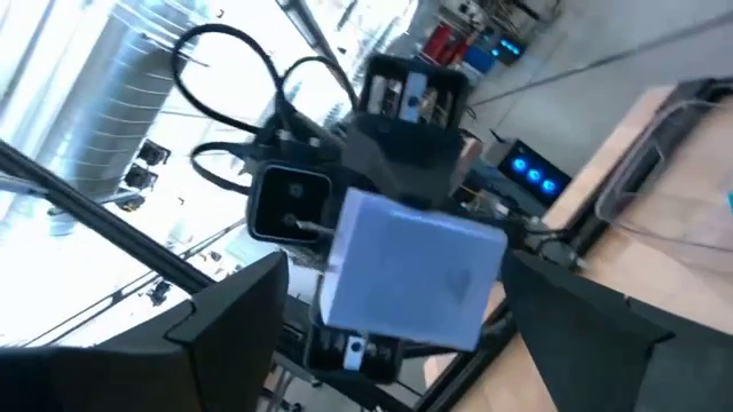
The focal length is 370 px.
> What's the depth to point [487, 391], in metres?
0.608 m
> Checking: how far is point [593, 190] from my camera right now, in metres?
0.652 m
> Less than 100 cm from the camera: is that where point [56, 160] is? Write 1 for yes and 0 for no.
0
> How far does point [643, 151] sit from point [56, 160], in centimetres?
280.1 cm
